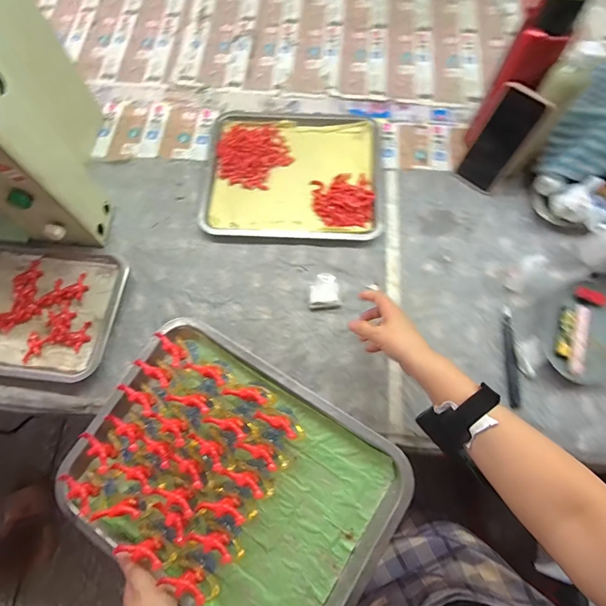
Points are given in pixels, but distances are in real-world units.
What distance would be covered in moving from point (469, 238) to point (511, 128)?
36.7 cm

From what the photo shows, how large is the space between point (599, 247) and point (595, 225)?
3.6 centimetres

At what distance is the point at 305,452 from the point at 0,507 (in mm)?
1208

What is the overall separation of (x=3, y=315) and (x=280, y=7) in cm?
81.6

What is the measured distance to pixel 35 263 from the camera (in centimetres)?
61.4

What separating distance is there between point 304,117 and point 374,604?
777mm

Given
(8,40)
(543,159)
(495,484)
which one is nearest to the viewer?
(495,484)

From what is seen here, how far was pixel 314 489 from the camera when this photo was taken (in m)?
0.424

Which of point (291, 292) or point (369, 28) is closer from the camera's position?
point (291, 292)

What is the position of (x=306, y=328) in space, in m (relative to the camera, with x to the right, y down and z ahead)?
(0.006, 0.039, 0.581)

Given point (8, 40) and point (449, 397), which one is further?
point (8, 40)

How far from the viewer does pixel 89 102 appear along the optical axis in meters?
0.697

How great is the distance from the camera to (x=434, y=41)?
79.1 centimetres

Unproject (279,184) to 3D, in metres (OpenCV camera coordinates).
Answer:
(-0.042, -0.212, 0.671)

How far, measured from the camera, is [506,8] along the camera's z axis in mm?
821

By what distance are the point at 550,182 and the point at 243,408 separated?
59.7cm

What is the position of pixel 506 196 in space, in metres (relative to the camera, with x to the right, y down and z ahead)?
(0.350, -0.183, 0.647)

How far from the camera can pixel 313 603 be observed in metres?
0.391

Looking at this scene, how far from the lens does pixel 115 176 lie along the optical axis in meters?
0.673

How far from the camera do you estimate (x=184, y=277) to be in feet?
2.010

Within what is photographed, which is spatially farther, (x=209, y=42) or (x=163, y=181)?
(x=209, y=42)

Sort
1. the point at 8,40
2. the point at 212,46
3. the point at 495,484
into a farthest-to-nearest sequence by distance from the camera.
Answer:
the point at 212,46
the point at 8,40
the point at 495,484

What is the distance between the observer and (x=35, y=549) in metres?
1.096
